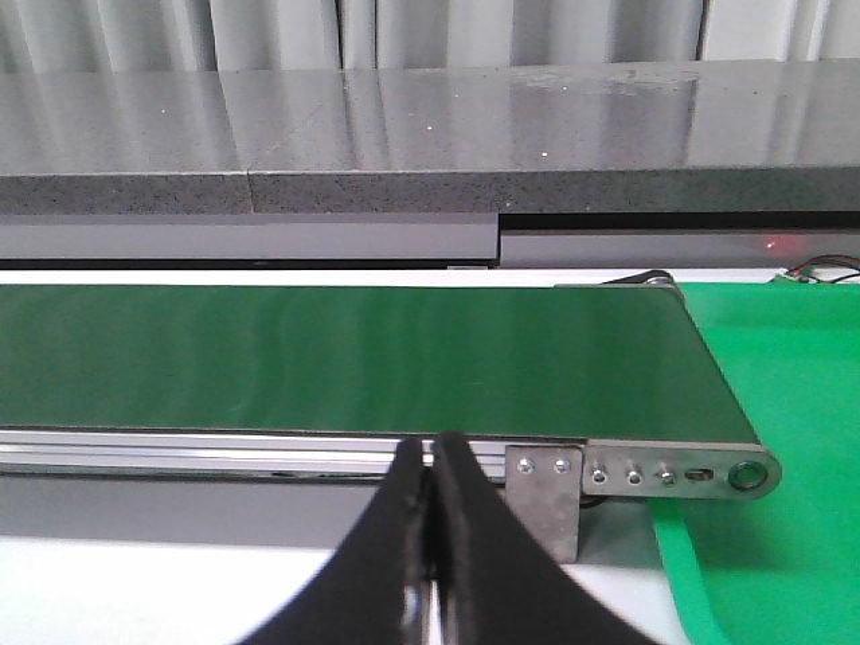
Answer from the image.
remaining TCP advance to the bolted metal bracket? A rough figure will do. Use a full sentence.
Answer: To be level with the bolted metal bracket, the gripper must still advance 151 mm.
right shift needed to reach the bolted metal bracket? Return a boolean.
Answer: true
